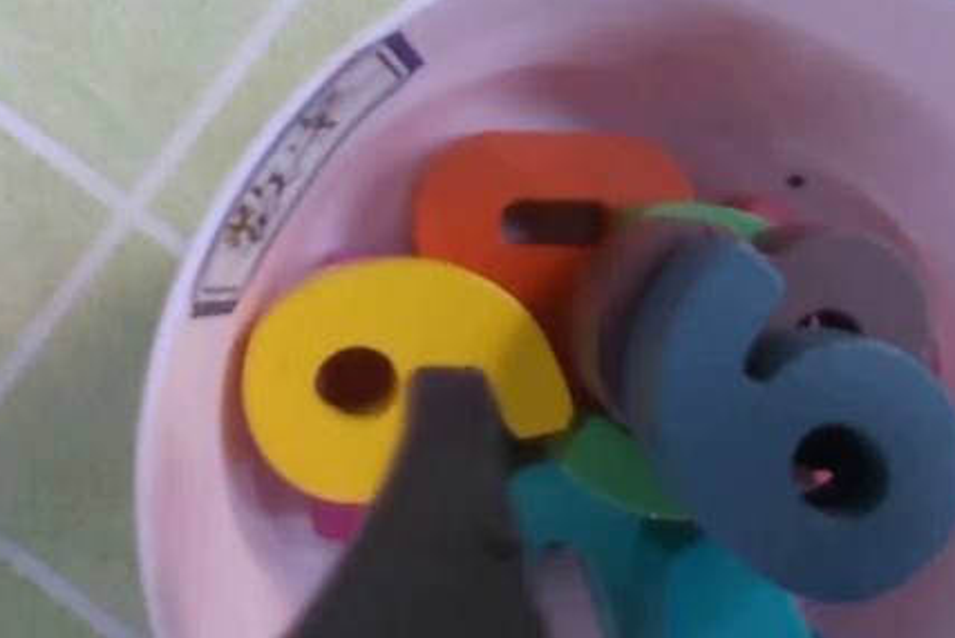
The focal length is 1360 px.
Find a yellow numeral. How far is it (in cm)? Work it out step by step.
Position in the image: (385, 363)
Endpoints: (249, 421), (532, 318)
Size in the image = sqrt((532 - 249)**2 + (421 - 318)**2) = 301 px
Physical size ~ 3.7 cm
Depth = focal length * physical size / size in the image = 1360 * 3.7 / 301 = 16.7 cm
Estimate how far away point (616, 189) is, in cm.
17.4
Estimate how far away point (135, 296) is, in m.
0.195
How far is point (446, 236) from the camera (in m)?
0.173
